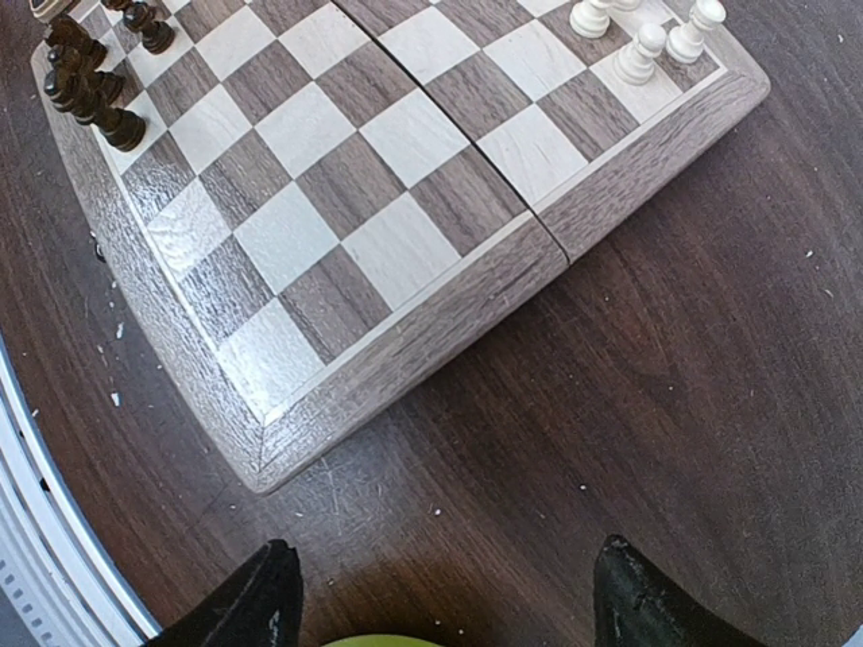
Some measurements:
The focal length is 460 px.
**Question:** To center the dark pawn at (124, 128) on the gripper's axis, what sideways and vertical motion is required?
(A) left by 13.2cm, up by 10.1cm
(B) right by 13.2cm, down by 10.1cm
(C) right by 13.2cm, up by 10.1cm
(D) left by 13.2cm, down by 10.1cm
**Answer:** A

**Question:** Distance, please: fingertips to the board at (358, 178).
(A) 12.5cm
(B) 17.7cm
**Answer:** A

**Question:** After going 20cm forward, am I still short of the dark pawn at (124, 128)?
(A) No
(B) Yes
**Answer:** A

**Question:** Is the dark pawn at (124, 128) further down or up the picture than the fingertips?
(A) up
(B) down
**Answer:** A

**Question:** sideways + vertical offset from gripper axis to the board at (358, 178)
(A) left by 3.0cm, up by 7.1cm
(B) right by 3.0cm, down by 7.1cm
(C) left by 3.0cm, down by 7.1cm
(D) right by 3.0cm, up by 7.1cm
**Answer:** A

